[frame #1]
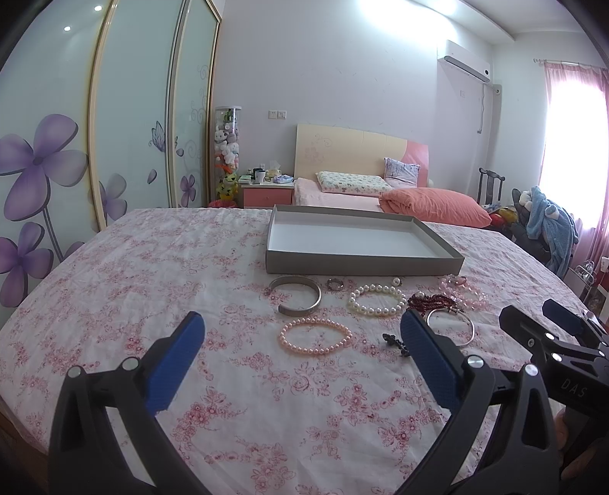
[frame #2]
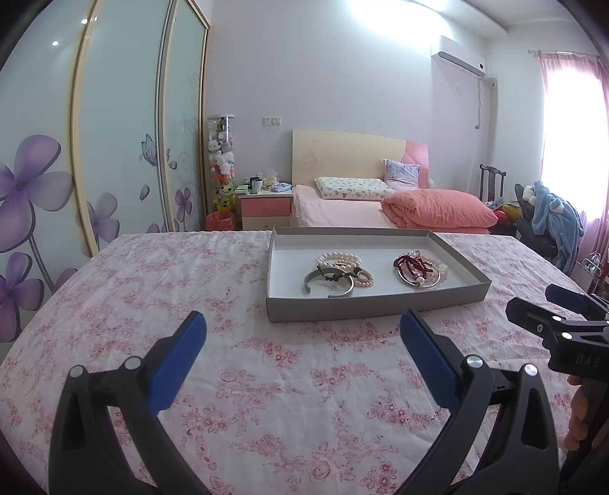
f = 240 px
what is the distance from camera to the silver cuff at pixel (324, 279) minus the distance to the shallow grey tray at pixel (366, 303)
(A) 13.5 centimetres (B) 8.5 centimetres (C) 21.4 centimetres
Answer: (B)
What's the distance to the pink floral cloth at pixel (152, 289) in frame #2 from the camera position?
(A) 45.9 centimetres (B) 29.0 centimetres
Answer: (B)
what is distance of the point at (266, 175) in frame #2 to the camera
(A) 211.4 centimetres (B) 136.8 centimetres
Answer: (A)
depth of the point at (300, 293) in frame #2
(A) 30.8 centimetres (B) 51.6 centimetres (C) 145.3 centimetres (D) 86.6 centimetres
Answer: (A)
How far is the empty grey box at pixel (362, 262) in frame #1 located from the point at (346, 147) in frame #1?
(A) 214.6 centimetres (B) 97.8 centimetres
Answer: (A)
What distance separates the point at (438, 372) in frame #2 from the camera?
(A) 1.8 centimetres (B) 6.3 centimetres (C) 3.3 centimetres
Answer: (B)
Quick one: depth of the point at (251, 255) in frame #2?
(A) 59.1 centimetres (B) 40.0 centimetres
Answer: (B)
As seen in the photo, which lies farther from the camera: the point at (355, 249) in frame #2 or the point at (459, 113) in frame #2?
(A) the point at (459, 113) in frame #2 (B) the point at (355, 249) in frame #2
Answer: (A)
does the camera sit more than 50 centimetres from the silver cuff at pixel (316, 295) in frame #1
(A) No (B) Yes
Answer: (A)
